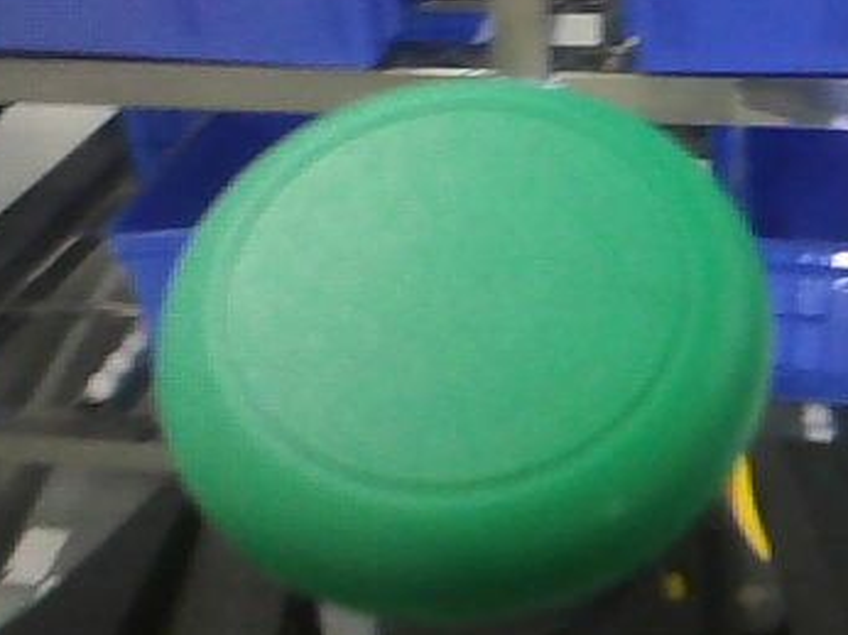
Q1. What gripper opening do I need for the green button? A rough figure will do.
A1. Approx. 42mm

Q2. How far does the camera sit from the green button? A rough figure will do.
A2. Approx. 83mm

